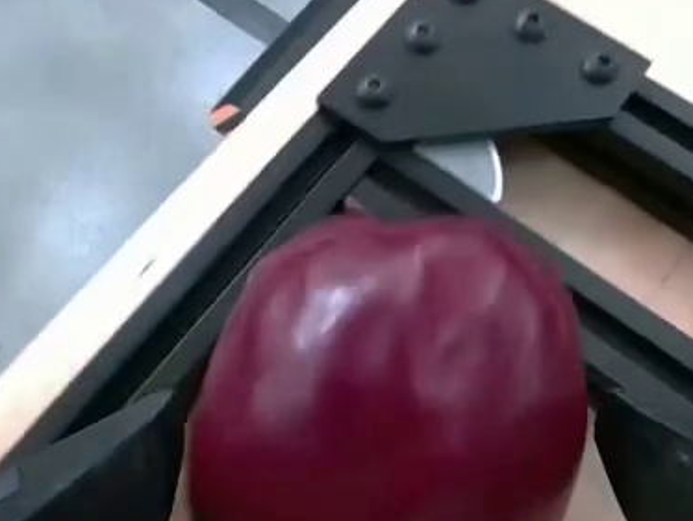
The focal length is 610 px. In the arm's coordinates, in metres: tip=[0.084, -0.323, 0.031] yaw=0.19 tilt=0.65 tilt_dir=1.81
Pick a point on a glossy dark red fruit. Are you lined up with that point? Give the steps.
Glossy dark red fruit: pixel (390, 423)
Where the gripper would land if lowered vertically: (405, 415)
Error right in the picture ≈ -0.003 m
Error up in the picture ≈ -0.004 m
Picture right, in the arm's axes = (cos(yaw), sin(yaw)) = (cos(0.19), sin(0.19)) = (0.982, 0.189)
Picture up, in the arm's axes = (-sin(yaw), cos(yaw)) = (-0.189, 0.982)
Move = error right × picture right + error up × picture up = -0.003 × (0.982, 0.189) + (-0.004) × (-0.189, 0.982) = (-0.002, -0.004) m
New position = tip + move = (0.084, -0.323) + (-0.002, -0.004) = (0.082, -0.327) m
Length of the move = √((-0.002)² + (-0.004)²) = 0.004 m
Lined up (within 0.02 m)? 0.004 < 0.02, so yes
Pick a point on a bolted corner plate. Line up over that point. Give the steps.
Bolted corner plate: pixel (486, 62)
Where the gripper would land if lowered vertically: (405, 415)
Error right in the picture ≈ 0.026 m
Error up in the picture ≈ 0.100 m
Picture right, in the arm's axes = (cos(yaw), sin(yaw)) = (cos(0.19), sin(0.19)) = (0.982, 0.189)
Picture up, in the arm's axes = (-sin(yaw), cos(yaw)) = (-0.189, 0.982)
Move = error right × picture right + error up × picture up = 0.026 × (0.982, 0.189) + 0.100 × (-0.189, 0.982) = (0.007, 0.103) m
New position = tip + move = (0.084, -0.323) + (0.007, 0.103) = (0.091, -0.220) m
Length of the move = √(0.007² + 0.103²) = 0.103 m
Already lined up (within 0.02 m)? 0.103 ≥ 0.02, so no
